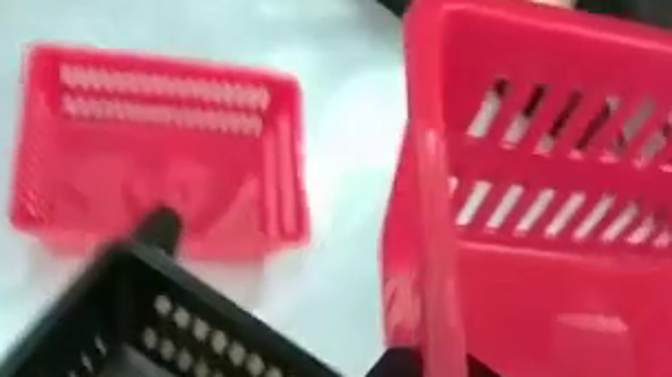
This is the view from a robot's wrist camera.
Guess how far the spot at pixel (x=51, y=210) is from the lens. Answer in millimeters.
It's 410 mm away.
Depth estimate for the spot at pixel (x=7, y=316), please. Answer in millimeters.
397 mm or so.
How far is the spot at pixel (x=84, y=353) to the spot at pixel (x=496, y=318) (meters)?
~0.133 m
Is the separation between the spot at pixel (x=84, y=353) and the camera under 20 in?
Yes.
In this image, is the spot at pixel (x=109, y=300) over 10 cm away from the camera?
Yes.
